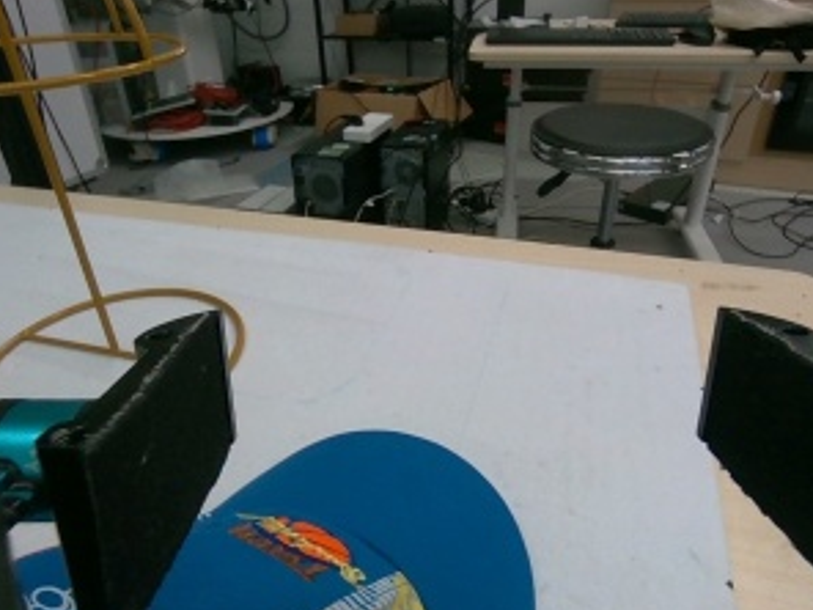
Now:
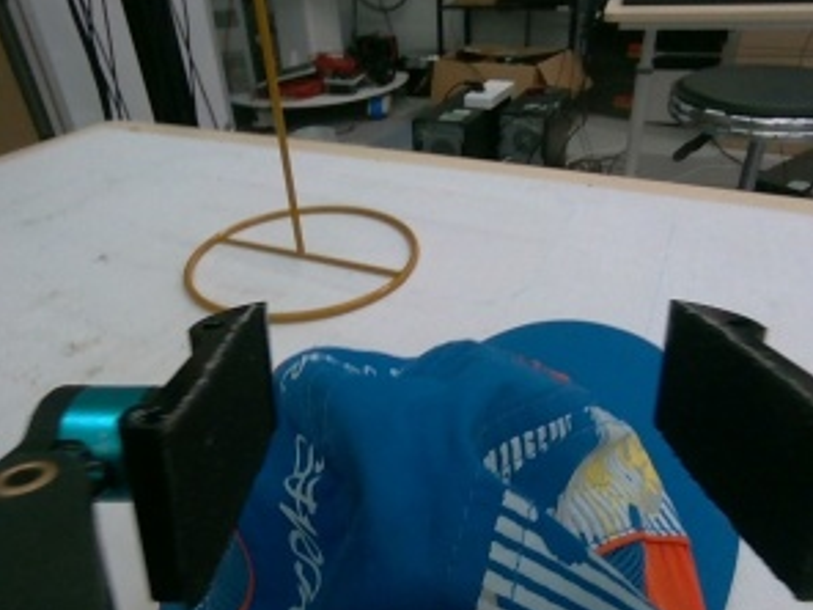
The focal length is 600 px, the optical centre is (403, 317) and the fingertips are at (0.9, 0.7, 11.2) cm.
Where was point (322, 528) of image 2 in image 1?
out of view
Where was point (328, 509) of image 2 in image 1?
out of view
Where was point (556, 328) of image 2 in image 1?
[359, 443]
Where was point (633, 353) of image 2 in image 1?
[433, 467]
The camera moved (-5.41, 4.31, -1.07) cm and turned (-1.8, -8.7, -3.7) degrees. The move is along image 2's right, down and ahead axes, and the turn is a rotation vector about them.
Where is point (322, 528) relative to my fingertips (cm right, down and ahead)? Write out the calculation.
Same point in image 1: out of view, so can't triangulate
Depth by eye ≈ 13.2 cm
Right of the camera = (x - centre x) · depth / focal length = (322 - 403) · 13.2 / 600 = -1.8 cm
Down from the camera = (y - centre y) · depth / focal length = (528 - 317) · 13.2 / 600 = 4.6 cm
Offset = (right, down, depth) - fingertips = (-1.8, 4.6, 13.2) - (0.9, 0.7, 11.2) = (-2.7, 3.9, 2.0) cm
Between the fingers? no
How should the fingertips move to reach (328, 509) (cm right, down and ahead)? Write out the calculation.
Same point in image 1: out of view, so can't triangulate
Depth by eye ≈ 13.1 cm
Right of the camera = (x - centre x) · depth / focal length = (328 - 403) · 13.1 / 600 = -1.6 cm
Down from the camera = (y - centre y) · depth / focal length = (509 - 317) · 13.1 / 600 = 4.2 cm
Offset = (right, down, depth) - fingertips = (-1.6, 4.2, 13.1) - (0.9, 0.7, 11.2) = (-2.5, 3.5, 1.9) cm
Between the fingers? no
